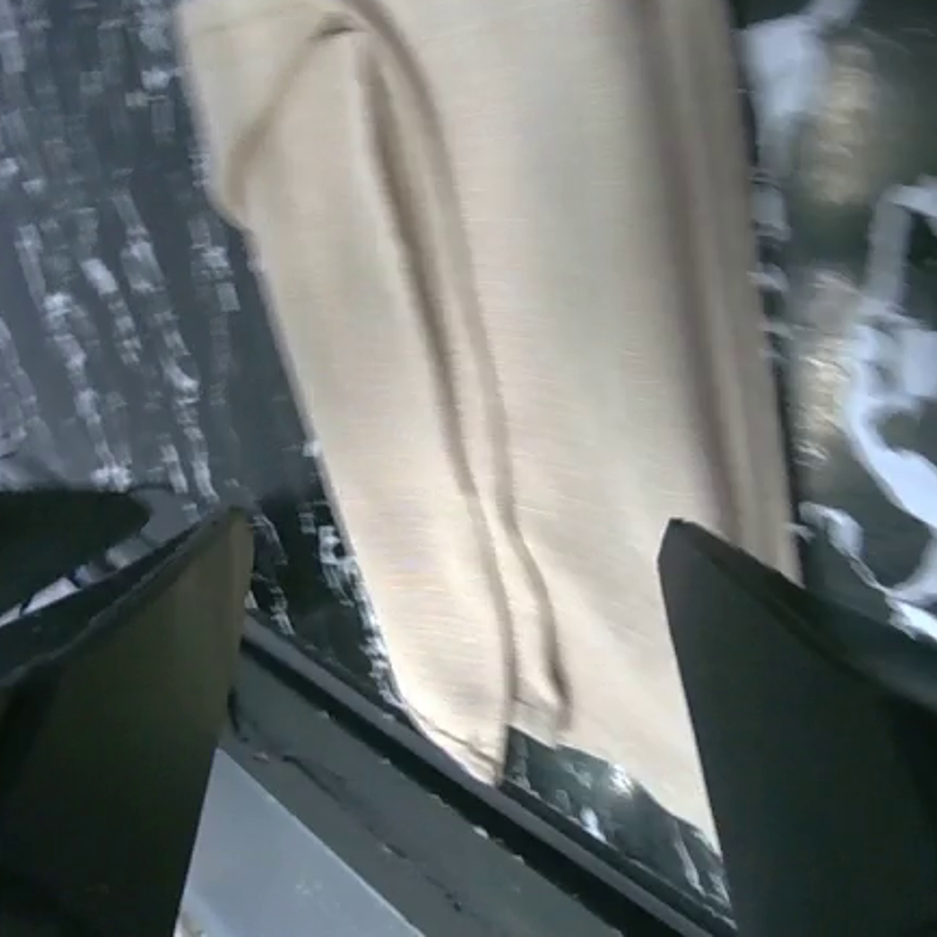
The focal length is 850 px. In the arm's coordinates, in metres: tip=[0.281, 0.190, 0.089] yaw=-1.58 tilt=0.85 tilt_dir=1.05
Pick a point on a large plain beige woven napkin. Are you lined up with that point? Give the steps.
Large plain beige woven napkin: pixel (468, 120)
Spot straight below the gripper: (663, 410)
Gap right in the image ≈ -0.061 m
Gap up in the image ≈ 0.057 m
Image right, in the arm's axes = (cos(yaw), sin(yaw)) = (cos(-1.58), sin(-1.58)) = (-0.009, -1.000)
Image up, in the arm's axes = (-sin(yaw), cos(yaw)) = (1.000, -0.009)
Move = gap right · image right + gap up · image up = -0.061 · (-0.009, -1.000) + 0.057 · (1.000, -0.009) = (0.058, 0.060) m
New position = tip + move = (0.281, 0.190) + (0.058, 0.060) = (0.339, 0.250) m
Distance to move = √(0.058² + 0.060²) = 0.083 m
Lined up (within 0.02 m)? 0.083 ≥ 0.02, so no
